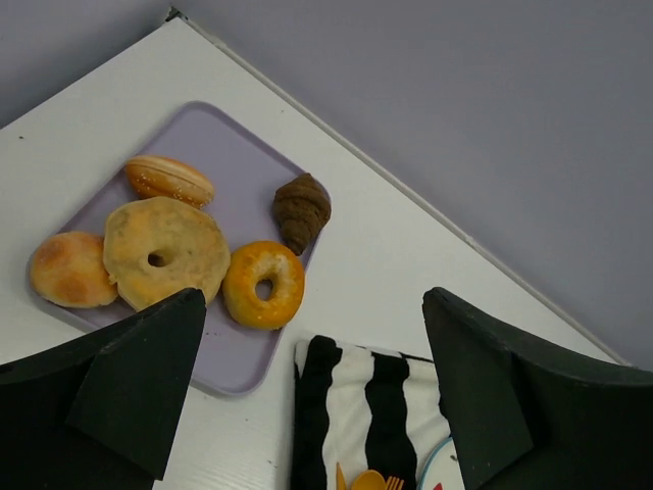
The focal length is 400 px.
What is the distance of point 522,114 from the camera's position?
1.837ft

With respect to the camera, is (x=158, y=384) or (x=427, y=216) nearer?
(x=158, y=384)

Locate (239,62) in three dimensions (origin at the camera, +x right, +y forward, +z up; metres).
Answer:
(-0.136, 0.597, 0.283)

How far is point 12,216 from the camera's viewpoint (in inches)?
12.78

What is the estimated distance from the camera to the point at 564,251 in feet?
2.339

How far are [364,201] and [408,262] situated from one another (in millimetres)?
113

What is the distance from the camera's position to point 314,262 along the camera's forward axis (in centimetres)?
48.9

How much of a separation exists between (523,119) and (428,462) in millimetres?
469

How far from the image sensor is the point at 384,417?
430 millimetres

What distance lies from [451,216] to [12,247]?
0.633 metres

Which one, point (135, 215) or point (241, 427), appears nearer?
point (135, 215)

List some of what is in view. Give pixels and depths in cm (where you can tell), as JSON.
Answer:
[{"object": "paler tan ring", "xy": [164, 250]}, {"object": "dark brown croissant", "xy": [303, 209], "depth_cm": 46.4}, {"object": "round roll", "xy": [70, 270], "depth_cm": 29.7}, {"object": "seeded bun", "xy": [170, 179], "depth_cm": 37.6}, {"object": "tray", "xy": [246, 188], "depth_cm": 48.2}]

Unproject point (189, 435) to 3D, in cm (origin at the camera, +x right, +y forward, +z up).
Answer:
(-11.6, 32.9, -15.3)

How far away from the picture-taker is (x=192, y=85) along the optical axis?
51.3cm

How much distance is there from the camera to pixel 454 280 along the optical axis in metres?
0.640

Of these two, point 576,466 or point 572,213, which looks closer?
point 576,466

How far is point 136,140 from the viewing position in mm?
426
